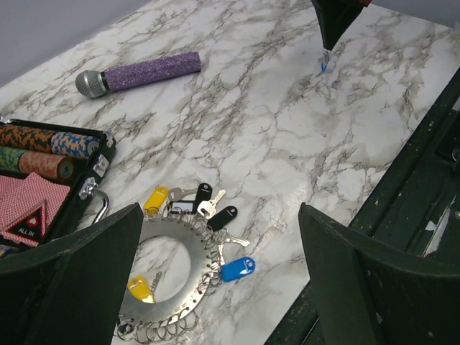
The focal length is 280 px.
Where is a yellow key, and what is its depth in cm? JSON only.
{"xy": [154, 203], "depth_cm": 41.1}
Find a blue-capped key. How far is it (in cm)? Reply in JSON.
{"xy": [232, 271], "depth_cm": 35.2}
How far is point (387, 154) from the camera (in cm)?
43.2
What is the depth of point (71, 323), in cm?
8.5
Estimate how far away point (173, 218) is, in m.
0.395
